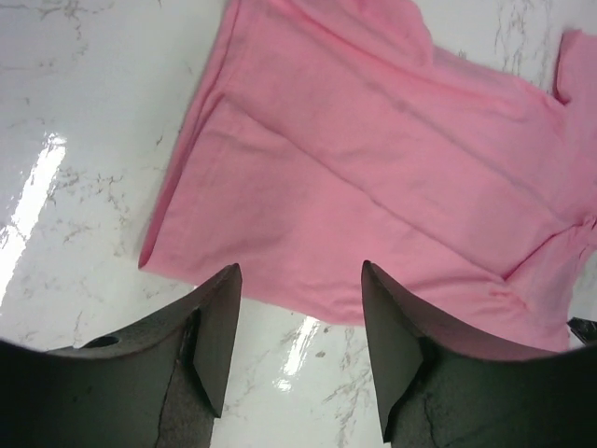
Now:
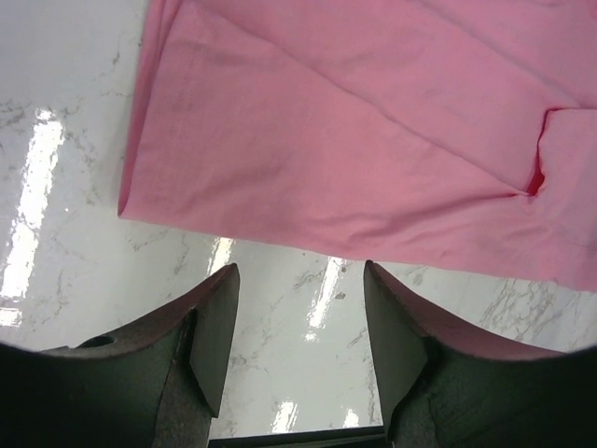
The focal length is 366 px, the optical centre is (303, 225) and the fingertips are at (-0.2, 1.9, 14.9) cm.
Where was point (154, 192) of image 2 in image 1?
[172, 251]
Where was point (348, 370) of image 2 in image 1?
[320, 425]
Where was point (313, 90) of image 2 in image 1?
[315, 176]
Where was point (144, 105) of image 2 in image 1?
[175, 179]
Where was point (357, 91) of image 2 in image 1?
[352, 180]
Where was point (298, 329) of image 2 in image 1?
[280, 382]
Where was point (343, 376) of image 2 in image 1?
[315, 431]
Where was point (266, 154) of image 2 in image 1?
[269, 226]
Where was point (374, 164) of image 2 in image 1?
[360, 241]
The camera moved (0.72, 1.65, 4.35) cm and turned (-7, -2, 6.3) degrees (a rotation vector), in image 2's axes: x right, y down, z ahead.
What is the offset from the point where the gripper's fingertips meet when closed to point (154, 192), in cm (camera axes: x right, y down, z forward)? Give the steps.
Same point in image 1: (172, 251)
Lens distortion: small
Without the rotation = (172, 251) rotated by (7, 2, -6.3) degrees = (188, 220)
Parallax in x = 188 - 154 = 34 px
Pixels from centre = 188 - 303 = -115 px
Depth = (focal length * move right - pixels from centre * move ahead) / parallax = (366 * 0.72 - (-115) * 4.35) / 34 = (263.52 - (-500.25)) / 34 = 763.77 / 34 = 22.5 cm
Right of the camera = (x - centre x) * depth / focal length = (154 - 303) * 22.5 / 366 = -9.2 cm
Down from the camera = (y - centre y) * depth / focal length = (192 - 225) * 22.5 / 366 = -2.0 cm
Offset = (right, down, depth) - fingertips = (-9.2, -2.0, 22.5) - (-0.2, 1.9, 14.9) = (-9.0, -3.9, 7.6) cm
Between the fingers? no
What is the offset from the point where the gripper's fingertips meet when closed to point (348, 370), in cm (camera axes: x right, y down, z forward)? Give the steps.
Same point in image 1: (320, 425)
Lens distortion: small
Without the rotation = (320, 425) rotated by (7, 2, -6.3) degrees = (350, 367)
Parallax in y = 367 - 370 = -3 px, too small to triangulate
Depth: about 35.4 cm
Right of the camera = (x - centre x) * depth / focal length = (348 - 303) * 35.4 / 366 = 4.4 cm
Down from the camera = (y - centre y) * depth / focal length = (370 - 225) * 35.4 / 366 = 14.0 cm
Offset = (right, down, depth) - fingertips = (4.4, 14.0, 35.4) - (-0.2, 1.9, 14.9) = (4.6, 12.1, 20.5) cm
Between the fingers? no
